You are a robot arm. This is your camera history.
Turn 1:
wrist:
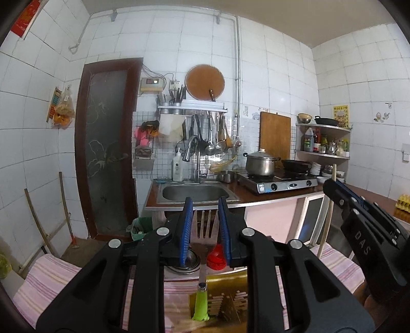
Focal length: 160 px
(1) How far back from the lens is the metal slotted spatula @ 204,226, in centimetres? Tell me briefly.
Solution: That's 103.1 cm.
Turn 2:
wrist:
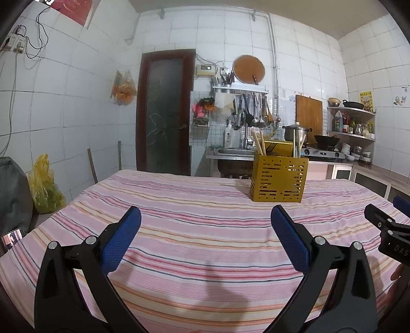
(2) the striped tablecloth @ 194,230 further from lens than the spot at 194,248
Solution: yes
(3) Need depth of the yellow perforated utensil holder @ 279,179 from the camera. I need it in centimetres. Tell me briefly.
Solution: It's about 39.2 cm away.
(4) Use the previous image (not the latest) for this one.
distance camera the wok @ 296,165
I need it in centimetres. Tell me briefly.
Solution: Close to 124.9 cm.
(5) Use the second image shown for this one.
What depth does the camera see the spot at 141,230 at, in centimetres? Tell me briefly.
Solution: I'd say 25.5 cm.
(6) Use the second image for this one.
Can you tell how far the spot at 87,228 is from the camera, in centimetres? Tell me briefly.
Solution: The depth is 21.8 cm.
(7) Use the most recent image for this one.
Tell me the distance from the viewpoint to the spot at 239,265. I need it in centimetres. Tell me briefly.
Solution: The depth is 19.0 cm.
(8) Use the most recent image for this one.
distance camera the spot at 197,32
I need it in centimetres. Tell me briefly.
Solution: It's about 142.1 cm away.
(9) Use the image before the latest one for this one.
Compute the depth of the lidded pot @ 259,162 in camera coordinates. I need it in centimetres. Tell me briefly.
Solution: About 114.0 cm from the camera.
